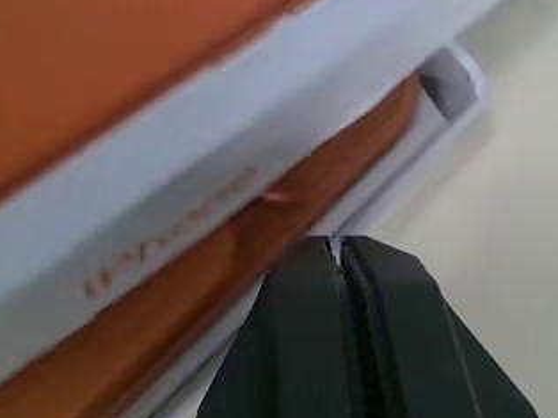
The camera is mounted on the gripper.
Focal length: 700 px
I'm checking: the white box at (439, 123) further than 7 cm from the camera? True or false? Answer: True
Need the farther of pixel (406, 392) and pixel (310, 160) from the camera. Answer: Pixel (310, 160)
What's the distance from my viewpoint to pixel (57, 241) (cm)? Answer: Around 8.0 cm
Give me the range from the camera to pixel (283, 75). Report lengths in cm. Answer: Around 8.9 cm
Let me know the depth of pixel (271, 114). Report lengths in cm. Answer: Around 9.0 cm
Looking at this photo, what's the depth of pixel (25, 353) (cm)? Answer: Around 9.2 cm
